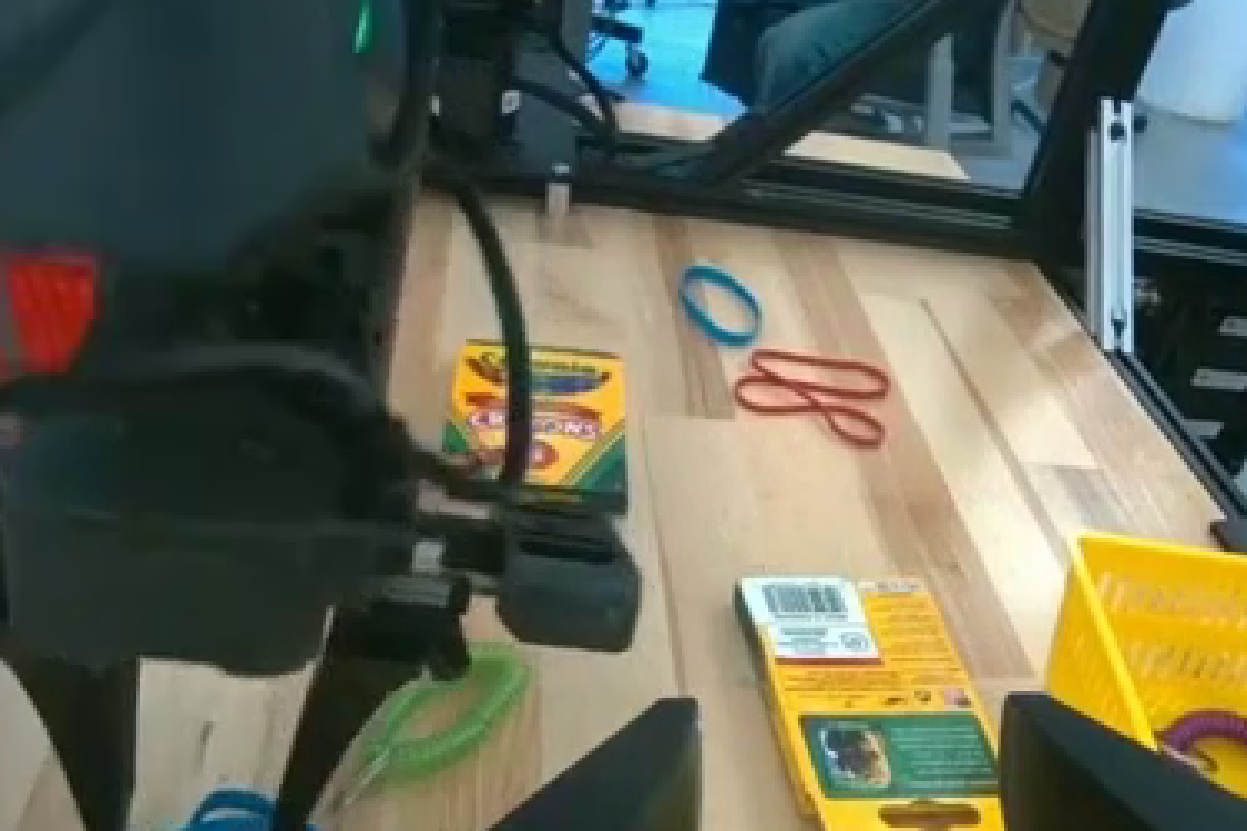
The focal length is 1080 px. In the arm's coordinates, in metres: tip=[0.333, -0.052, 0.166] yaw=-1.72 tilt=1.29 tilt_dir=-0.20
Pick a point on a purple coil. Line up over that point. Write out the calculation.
Purple coil: at (1205, 726)
Spot straight below the gripper: below the picture
Offset right in the picture ≈ 0.176 m
Offset up in the picture ≈ 0.191 m
Picture right, in the arm's axes = (cos(yaw), sin(yaw)) = (cos(-1.72), sin(-1.72)) = (-0.149, -0.989)
Picture up, in the arm's axes = (-sin(yaw), cos(yaw)) = (0.989, -0.149)
Move = offset right · picture right + offset up · picture up = 0.176 · (-0.149, -0.989) + 0.191 · (0.989, -0.149) = (0.163, -0.203) m
Target = tip + move = (0.333, -0.052) + (0.163, -0.203) = (0.496, -0.255) m
Length of the move = √(0.163² + (-0.203)²) = 0.260 m
Lined up before the move (within 0.02 m)? 0.260 ≥ 0.02, so no
